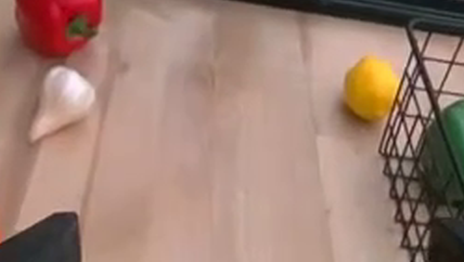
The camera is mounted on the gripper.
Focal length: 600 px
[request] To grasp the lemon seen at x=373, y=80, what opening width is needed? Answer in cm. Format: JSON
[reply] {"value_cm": 4.9}
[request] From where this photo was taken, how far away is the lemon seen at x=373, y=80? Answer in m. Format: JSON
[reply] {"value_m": 0.554}
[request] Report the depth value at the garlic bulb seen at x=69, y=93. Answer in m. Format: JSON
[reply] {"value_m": 0.482}
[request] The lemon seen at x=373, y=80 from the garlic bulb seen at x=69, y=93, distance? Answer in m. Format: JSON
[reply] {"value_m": 0.275}
